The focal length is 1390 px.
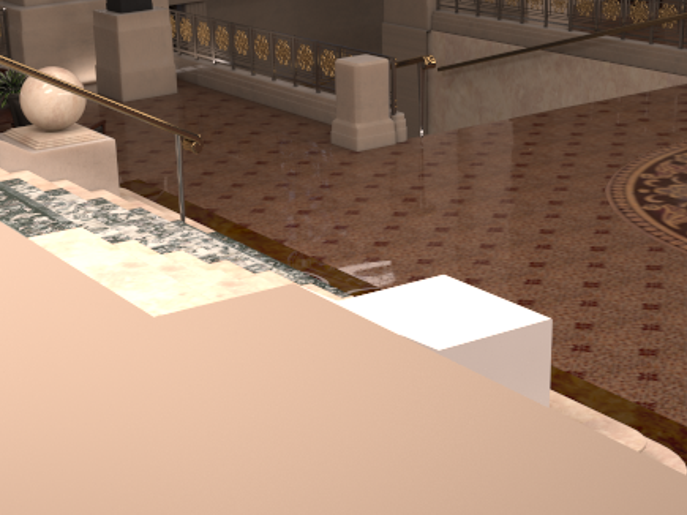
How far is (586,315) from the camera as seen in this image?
8996 millimetres

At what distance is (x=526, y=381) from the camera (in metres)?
6.68

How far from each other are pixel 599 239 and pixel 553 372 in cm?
256

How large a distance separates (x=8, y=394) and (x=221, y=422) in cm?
95

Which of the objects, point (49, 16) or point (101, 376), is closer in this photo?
point (101, 376)

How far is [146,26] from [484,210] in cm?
604

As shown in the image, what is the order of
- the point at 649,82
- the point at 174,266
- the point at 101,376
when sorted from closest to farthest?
the point at 101,376
the point at 174,266
the point at 649,82

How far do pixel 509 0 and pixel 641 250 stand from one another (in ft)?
28.8

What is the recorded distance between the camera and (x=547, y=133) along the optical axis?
13.7 m

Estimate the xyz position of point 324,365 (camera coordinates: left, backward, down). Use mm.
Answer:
(80, -5779, 450)

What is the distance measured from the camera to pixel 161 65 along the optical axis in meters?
16.0

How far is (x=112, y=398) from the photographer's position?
5.49 metres

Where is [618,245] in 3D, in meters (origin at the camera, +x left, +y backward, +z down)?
(-1.97, -10.32, -0.07)

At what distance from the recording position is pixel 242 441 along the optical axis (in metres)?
5.10

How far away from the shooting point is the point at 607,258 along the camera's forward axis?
10.1m

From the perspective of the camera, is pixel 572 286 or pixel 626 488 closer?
pixel 626 488

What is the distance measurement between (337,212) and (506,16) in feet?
26.0

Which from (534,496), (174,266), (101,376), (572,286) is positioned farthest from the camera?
(572,286)

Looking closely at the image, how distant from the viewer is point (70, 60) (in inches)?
659

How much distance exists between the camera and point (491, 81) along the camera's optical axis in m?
18.7

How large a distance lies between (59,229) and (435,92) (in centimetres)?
1257

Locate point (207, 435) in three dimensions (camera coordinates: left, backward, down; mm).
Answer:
(507, -5156, 665)

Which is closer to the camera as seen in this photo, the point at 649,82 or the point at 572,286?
the point at 572,286
